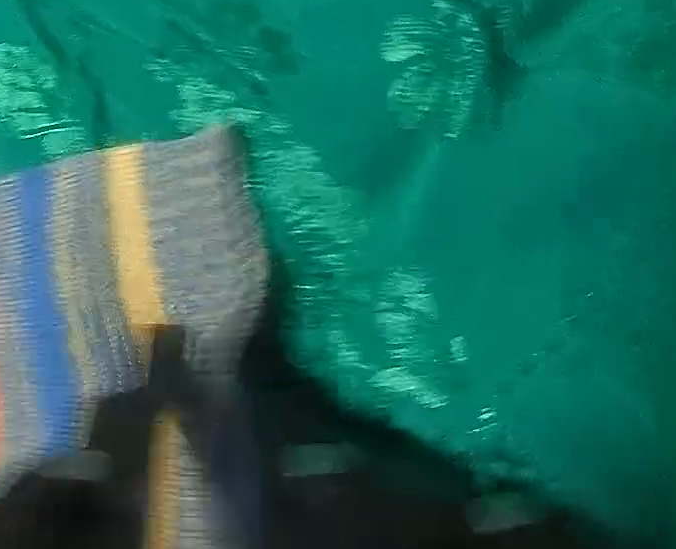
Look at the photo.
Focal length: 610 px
(1) Which is closest to the camera between the spot at pixel (570,0) and the spot at pixel (663,418)?
A: the spot at pixel (663,418)
B: the spot at pixel (570,0)
Solution: A: the spot at pixel (663,418)
(2) Depth estimate for the spot at pixel (515,430), please.
A: 15.2 cm
B: 3.1 cm
C: 5.3 cm
D: 8.9 cm
Solution: D: 8.9 cm
(3) What's the spatial distance between the spot at pixel (129,5) and the spot at pixel (515,430)?
A: 12.9 cm
B: 21.7 cm
Solution: A: 12.9 cm
